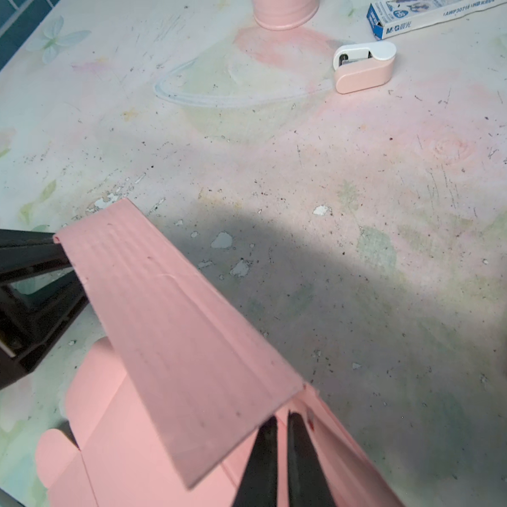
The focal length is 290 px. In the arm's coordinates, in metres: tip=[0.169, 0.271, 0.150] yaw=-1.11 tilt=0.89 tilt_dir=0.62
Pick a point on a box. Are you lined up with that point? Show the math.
Box: at (391, 22)
Spot straight below the gripper: (310, 411)
Gap right in the picture ≈ 0.116 m
Gap up in the picture ≈ 0.390 m
Picture right, in the arm's axes = (cos(yaw), sin(yaw)) = (cos(-1.11), sin(-1.11)) = (0.445, -0.896)
Picture up, in the arm's axes = (-sin(yaw), cos(yaw)) = (0.896, 0.445)
Move = gap right × picture right + gap up × picture up = 0.116 × (0.445, -0.896) + 0.390 × (0.896, 0.445) = (0.401, 0.070) m
Target = tip + move = (0.169, 0.271) + (0.401, 0.070) = (0.570, 0.341) m
Distance to move = √(0.401² + 0.070²) = 0.407 m
Lined up (within 0.02 m)? 0.407 ≥ 0.02, so no
